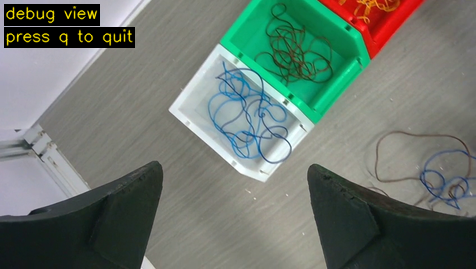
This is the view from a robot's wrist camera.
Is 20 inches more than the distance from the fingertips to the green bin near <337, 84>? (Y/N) Y
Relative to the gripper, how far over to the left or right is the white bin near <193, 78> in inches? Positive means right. -2.4
